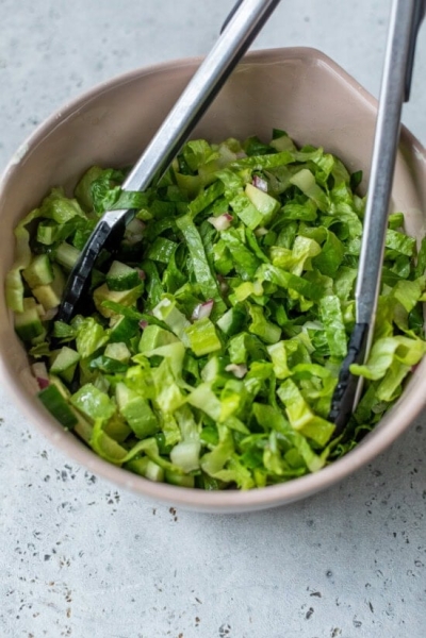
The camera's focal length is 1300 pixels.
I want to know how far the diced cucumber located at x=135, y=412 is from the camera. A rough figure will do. 59cm
